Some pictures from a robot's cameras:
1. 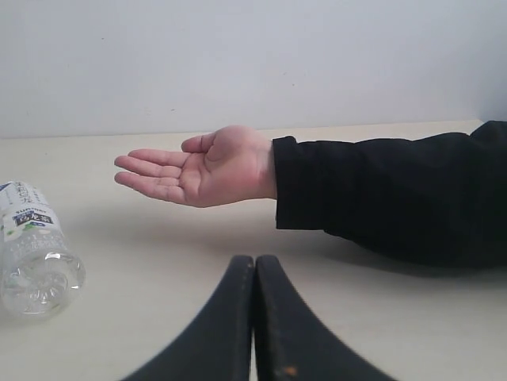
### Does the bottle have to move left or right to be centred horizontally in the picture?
right

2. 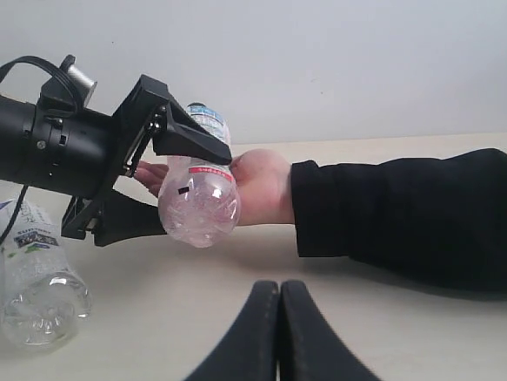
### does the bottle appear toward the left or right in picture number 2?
left

